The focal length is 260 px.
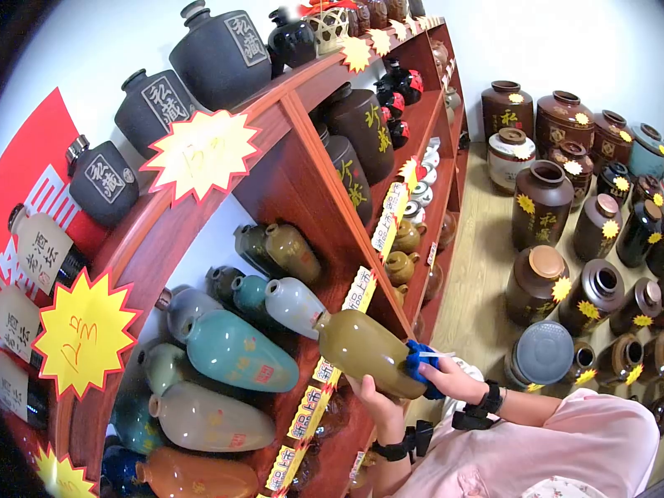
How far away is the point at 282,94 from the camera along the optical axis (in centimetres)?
31.7

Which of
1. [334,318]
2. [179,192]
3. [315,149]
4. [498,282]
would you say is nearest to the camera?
[179,192]

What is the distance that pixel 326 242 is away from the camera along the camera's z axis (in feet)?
1.951

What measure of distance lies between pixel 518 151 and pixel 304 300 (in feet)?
6.443

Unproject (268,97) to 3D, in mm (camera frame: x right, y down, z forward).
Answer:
(-91, -206, 298)

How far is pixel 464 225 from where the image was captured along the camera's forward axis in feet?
6.031

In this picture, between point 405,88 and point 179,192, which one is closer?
point 179,192

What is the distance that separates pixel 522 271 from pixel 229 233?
4.129ft

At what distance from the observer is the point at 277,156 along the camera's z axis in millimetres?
428

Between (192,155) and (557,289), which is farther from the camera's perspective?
(557,289)

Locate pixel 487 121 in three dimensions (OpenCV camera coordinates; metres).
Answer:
(1.463, -1.259, 1.901)

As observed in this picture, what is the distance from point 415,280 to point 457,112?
6.004 feet

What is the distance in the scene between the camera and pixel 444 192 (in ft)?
4.638

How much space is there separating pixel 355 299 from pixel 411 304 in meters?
0.574

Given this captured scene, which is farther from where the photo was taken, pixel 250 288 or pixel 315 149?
pixel 250 288

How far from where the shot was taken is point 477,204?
1.945m

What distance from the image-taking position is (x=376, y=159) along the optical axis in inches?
28.86

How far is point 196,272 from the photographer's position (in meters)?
0.561

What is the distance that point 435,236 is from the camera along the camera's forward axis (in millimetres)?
1208

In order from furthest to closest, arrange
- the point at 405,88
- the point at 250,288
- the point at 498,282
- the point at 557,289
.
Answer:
the point at 498,282 > the point at 405,88 > the point at 557,289 > the point at 250,288

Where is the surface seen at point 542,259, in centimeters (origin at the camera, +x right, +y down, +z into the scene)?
(98.6, 4.3, 90.1)

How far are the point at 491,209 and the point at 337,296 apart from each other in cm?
186.0

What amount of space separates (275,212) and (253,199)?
0.067m
